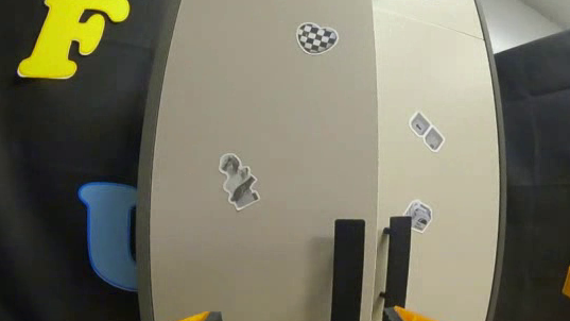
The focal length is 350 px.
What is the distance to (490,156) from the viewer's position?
1.510ft

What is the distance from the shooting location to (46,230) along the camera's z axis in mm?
729

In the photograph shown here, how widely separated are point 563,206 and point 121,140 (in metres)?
1.513

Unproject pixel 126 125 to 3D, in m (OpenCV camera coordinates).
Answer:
(-0.436, -0.106, 0.858)

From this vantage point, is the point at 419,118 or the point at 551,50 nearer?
the point at 419,118

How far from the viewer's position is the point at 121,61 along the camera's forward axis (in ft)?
2.845

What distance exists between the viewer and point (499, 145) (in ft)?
1.524

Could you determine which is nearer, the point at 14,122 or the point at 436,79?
the point at 436,79

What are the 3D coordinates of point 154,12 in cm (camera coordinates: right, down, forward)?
(-41.8, -52.6, 92.2)

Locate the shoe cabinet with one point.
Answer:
(320, 192)

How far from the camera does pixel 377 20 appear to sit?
48.1 centimetres

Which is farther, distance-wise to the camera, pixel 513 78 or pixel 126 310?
pixel 513 78

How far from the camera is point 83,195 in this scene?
789 millimetres

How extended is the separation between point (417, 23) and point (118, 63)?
79.7cm

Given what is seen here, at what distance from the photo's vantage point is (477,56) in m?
0.498

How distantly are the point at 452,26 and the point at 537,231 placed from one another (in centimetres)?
105.5

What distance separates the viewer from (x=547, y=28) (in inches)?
82.40

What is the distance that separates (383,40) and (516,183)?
1.114m
